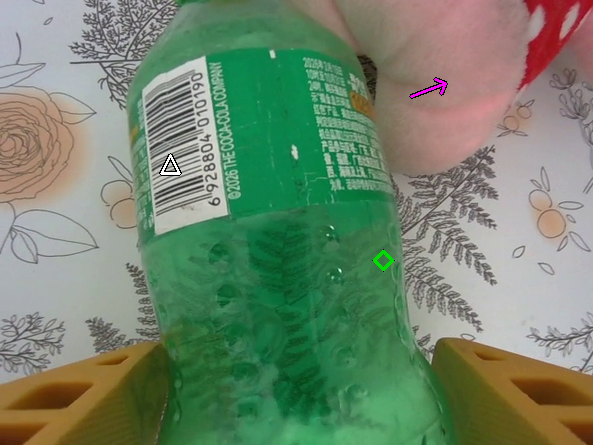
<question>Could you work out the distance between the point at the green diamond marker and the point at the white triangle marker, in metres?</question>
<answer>0.045</answer>
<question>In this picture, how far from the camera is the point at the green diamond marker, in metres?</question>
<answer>0.072</answer>
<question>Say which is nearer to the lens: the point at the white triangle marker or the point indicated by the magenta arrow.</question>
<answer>point at the white triangle marker</answer>
